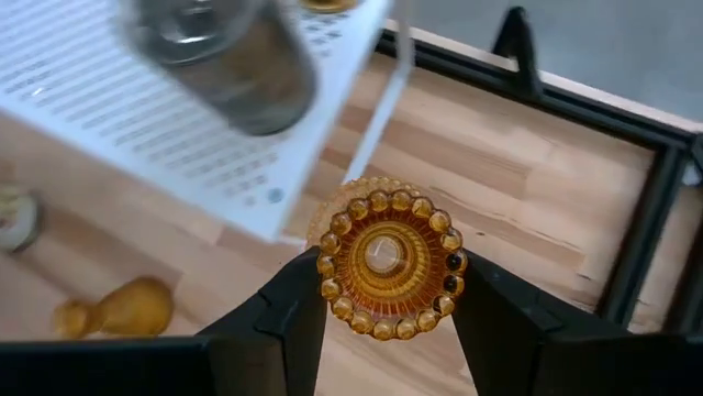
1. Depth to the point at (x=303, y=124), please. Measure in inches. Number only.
9.3
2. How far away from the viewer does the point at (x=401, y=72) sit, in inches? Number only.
15.7
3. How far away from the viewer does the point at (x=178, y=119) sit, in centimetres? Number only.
25.0
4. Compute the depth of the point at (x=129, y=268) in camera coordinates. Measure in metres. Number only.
0.406
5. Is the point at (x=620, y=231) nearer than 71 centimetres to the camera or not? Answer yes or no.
Yes.
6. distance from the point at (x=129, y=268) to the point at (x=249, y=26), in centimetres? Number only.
36.5
